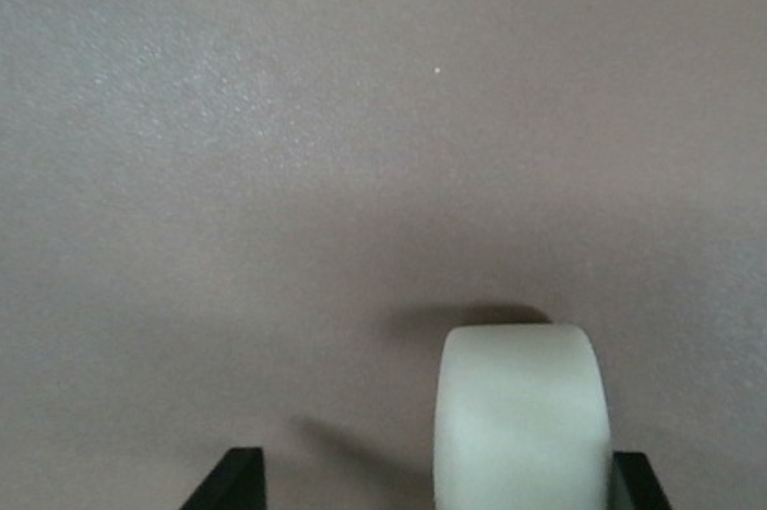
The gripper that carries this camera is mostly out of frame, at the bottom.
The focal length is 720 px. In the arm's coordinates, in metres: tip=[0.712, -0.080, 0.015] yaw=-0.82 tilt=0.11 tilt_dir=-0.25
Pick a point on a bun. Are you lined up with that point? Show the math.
Bun: at (516, 457)
Going straight down, the gripper lands at: (435, 504)
Offset right in the image ≈ 0.016 m
Offset up in the image ≈ 0.018 m
Image right, in the arm's axes = (cos(yaw), sin(yaw)) = (cos(-0.82), sin(-0.82)) = (0.682, -0.731)
Image up, in the arm's axes = (-sin(yaw), cos(yaw)) = (0.731, 0.682)
Move = offset right × image right + offset up × image up = 0.016 × (0.682, -0.731) + 0.018 × (0.731, 0.682) = (0.024, 0.001) m
Target = tip + move = (0.712, -0.080) + (0.024, 0.001) = (0.736, -0.079) m
Distance to move = √(0.024² + 0.001²) = 0.024 m
Lined up (within 0.02 m)? 0.024 ≥ 0.02, so no
